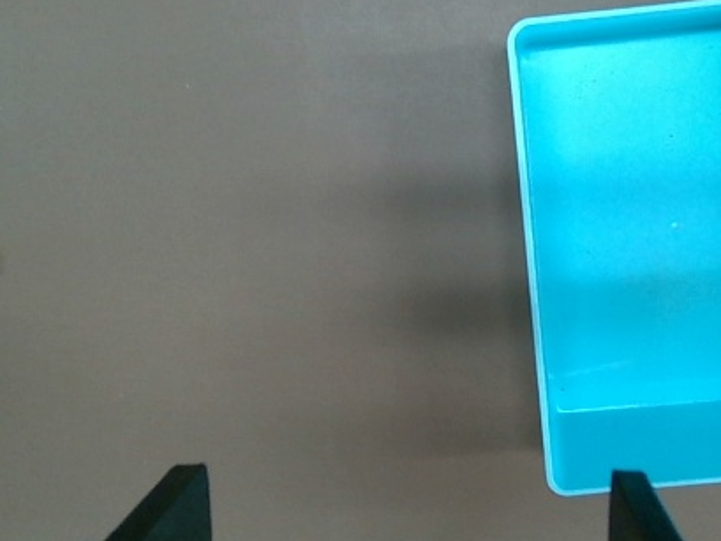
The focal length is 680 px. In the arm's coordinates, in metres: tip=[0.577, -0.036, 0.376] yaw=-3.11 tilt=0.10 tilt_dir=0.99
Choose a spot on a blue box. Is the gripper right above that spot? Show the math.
Blue box: pixel (716, 147)
Going straight down, the gripper lands at: (469, 221)
Gap right in the picture ~ 0.187 m
Gap up in the picture ~ 0.055 m
Picture right, in the arm's axes = (cos(yaw), sin(yaw)) = (cos(-3.11), sin(-3.11)) = (-1.000, -0.032)
Picture up, in the arm's axes = (-sin(yaw), cos(yaw)) = (0.032, -1.000)
Move = gap right * picture right + gap up * picture up = 0.187 * (-1.000, -0.032) + 0.055 * (0.032, -1.000) = (-0.185, -0.061) m
Goal = tip + move = (0.577, -0.036) + (-0.185, -0.061) = (0.392, -0.097) m
Distance to move = sqrt((-0.185)**2 + (-0.061)**2) = 0.195 m
Lined up (within 0.02 m)? 0.195 >= 0.02, so no
